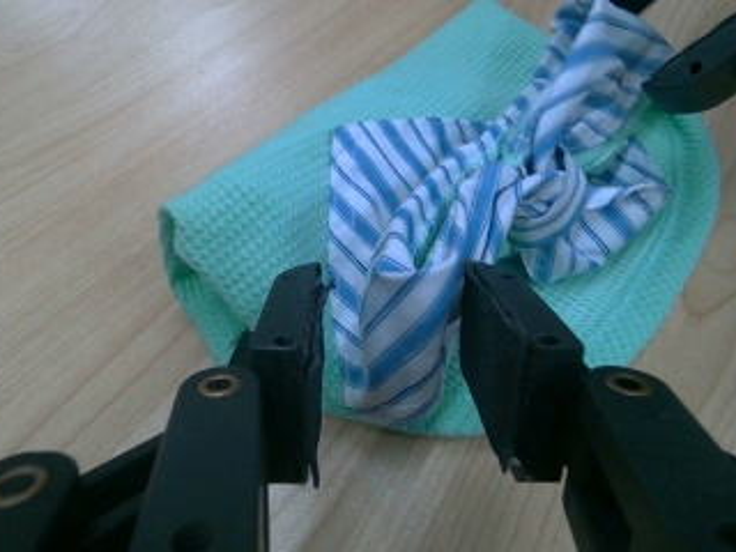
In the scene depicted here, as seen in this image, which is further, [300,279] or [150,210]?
[150,210]

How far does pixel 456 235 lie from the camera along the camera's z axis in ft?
0.34

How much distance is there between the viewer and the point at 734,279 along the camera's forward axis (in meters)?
0.16

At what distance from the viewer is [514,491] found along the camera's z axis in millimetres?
128

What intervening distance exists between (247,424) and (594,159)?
5.13 inches

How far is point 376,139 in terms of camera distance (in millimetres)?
139

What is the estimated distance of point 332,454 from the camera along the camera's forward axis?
0.13 meters

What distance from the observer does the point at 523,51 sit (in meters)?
0.19

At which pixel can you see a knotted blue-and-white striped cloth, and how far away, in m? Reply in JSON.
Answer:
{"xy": [474, 208], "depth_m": 0.108}

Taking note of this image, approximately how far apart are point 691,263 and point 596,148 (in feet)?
0.16

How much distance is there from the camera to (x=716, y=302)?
0.16 meters

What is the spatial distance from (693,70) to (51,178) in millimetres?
205

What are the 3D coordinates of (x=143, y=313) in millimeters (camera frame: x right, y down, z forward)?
(-69, 12, 149)

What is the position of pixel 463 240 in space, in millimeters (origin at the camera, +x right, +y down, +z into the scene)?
(19, -7, 103)

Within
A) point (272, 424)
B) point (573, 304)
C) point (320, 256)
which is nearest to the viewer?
point (272, 424)

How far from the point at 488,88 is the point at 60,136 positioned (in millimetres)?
161

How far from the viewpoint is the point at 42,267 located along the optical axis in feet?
0.51

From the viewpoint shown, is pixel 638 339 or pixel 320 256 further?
pixel 638 339

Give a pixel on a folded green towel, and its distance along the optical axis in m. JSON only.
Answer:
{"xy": [258, 217], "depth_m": 0.134}
